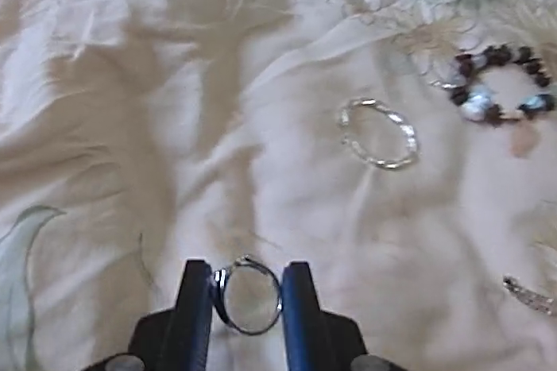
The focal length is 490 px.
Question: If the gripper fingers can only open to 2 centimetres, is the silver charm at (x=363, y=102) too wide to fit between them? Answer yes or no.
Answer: yes

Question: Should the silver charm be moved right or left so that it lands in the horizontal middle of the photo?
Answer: left

